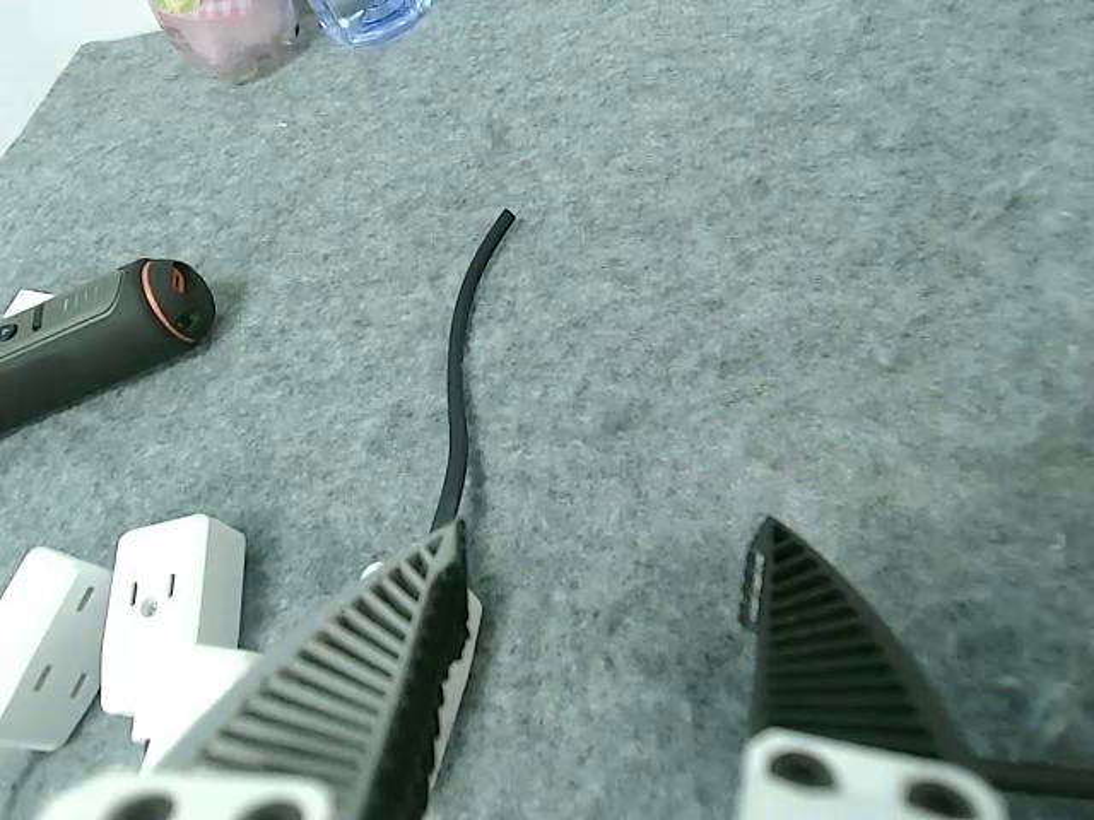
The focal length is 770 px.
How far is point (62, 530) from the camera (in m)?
0.261
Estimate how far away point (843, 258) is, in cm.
22.0
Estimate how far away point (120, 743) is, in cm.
21.0
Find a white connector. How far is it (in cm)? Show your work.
Pixel: (55, 597)
Edges: (37, 748), (59, 553)
Size in the image = sqrt((59 - 37)^2 + (748 - 553)^2) = 196 px
Real size ≈ 5.2 cm
Distance = focal length * real size / size in the image = 770 * 5.2 / 196 = 20.4 cm
